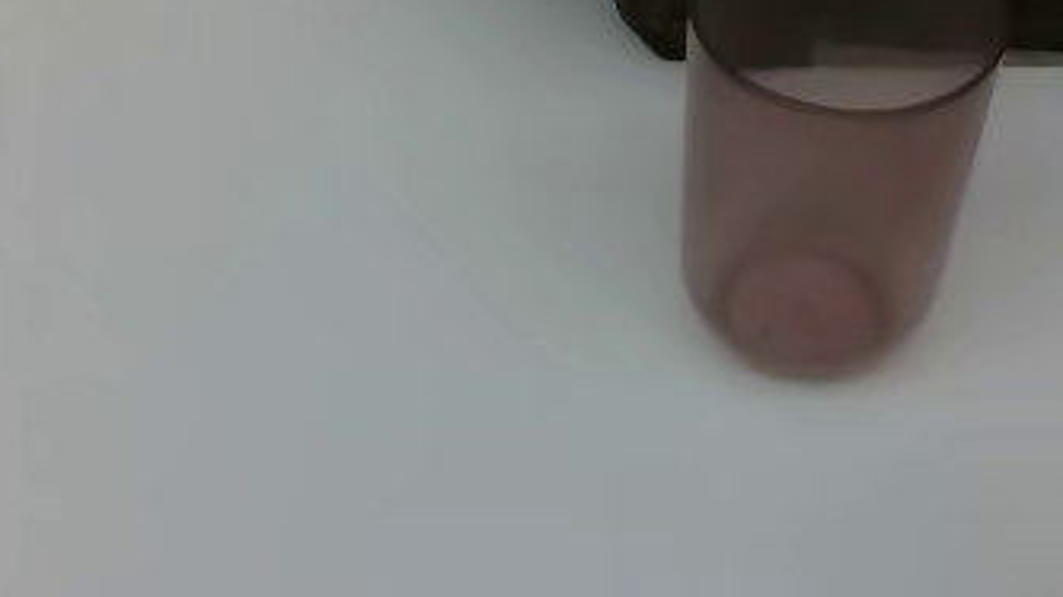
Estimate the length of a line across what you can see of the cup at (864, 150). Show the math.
Real size ~ 6.3 cm
Endpoints: (686, 122), (973, 167)
Size in pixels = sqrt((973 - 686)**2 + (167 - 122)**2) = 291 px
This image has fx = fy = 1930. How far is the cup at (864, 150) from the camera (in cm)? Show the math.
Depth = focal length * real size / size in pixels = 1930 * 6.3 / 291 = 41.8 cm
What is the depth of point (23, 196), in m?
0.506
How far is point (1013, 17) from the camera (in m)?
0.530
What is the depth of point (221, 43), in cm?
54.5
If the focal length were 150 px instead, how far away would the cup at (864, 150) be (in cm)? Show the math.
Depth = focal length * real size / size in pixels = 150 * 6.3 / 291 = 3.2 cm
